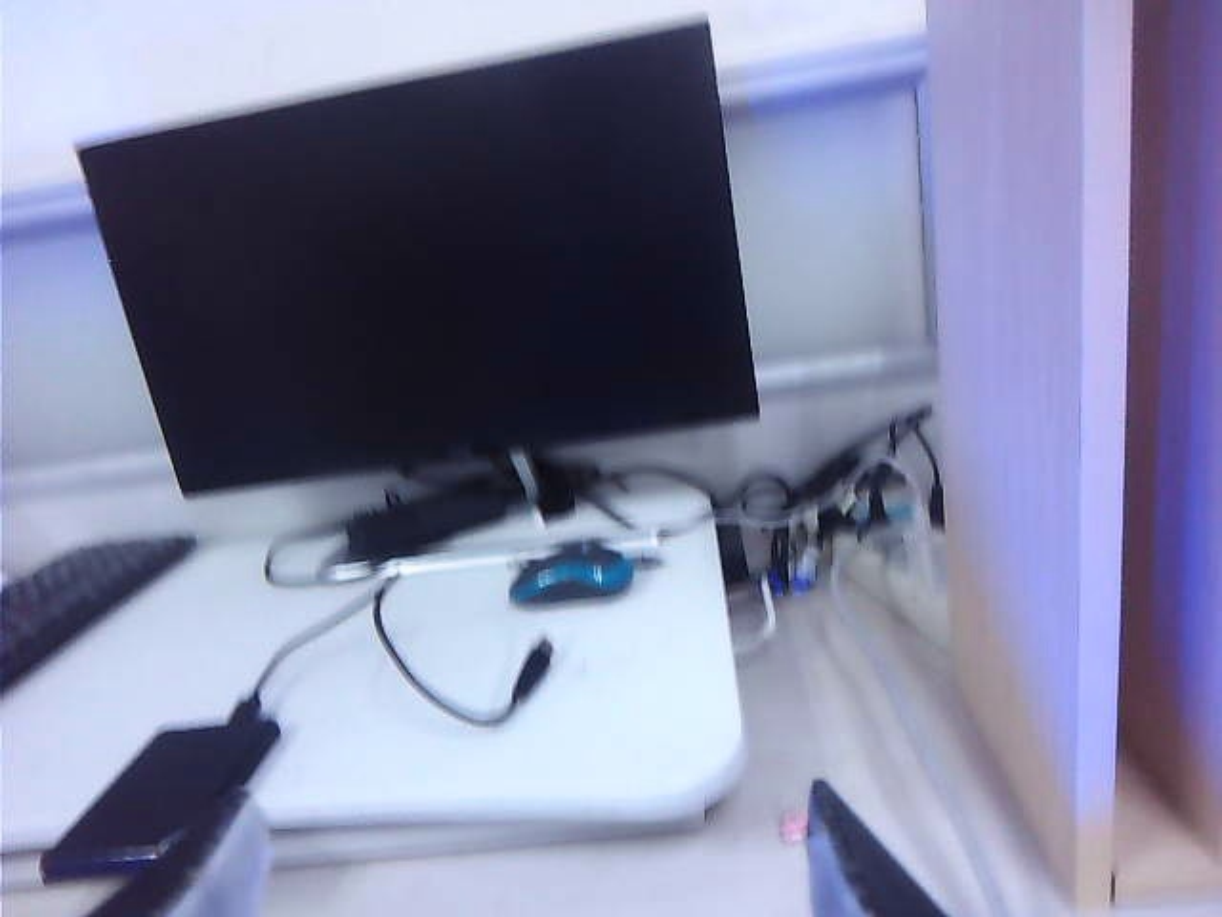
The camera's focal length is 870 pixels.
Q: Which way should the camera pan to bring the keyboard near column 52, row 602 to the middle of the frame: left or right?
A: left
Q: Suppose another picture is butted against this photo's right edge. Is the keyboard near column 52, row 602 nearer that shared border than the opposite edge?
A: no
